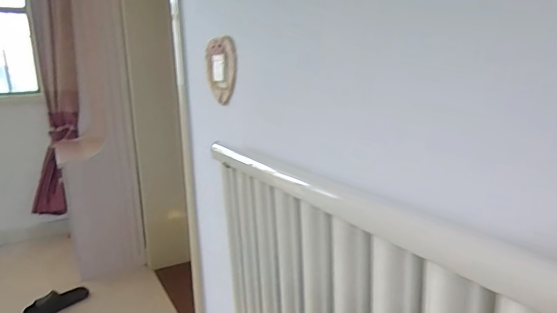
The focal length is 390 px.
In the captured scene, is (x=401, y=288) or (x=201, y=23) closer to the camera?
(x=401, y=288)

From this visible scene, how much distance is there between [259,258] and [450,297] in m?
0.501

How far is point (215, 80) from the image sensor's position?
3.339 ft

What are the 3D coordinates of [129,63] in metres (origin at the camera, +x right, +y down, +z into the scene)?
(-0.769, -0.483, 2.025)

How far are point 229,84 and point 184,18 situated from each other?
391 mm

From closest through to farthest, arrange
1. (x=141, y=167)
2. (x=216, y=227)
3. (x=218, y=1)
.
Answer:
(x=218, y=1)
(x=216, y=227)
(x=141, y=167)

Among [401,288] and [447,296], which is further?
[401,288]

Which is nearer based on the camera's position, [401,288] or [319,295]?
[401,288]

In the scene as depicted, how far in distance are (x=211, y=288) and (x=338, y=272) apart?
90.9cm

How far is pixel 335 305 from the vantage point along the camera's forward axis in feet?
2.037

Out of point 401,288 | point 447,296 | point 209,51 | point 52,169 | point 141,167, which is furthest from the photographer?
point 52,169

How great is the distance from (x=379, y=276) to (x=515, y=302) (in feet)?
0.593

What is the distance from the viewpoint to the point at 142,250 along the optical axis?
2.266m

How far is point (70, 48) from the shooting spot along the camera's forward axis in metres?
2.565

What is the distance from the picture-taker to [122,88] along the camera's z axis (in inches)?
82.09

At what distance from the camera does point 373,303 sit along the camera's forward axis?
54.3 cm

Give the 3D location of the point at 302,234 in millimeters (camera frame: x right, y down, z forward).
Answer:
(41, 134, 675)

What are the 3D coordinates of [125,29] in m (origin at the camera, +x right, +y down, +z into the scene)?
(-0.778, -0.647, 1.998)

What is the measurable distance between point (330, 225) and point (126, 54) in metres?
1.780

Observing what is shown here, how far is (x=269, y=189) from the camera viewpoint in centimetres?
75.6

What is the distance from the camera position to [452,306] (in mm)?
425

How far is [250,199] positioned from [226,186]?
4.19 inches

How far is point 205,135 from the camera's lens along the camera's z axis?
4.155 ft
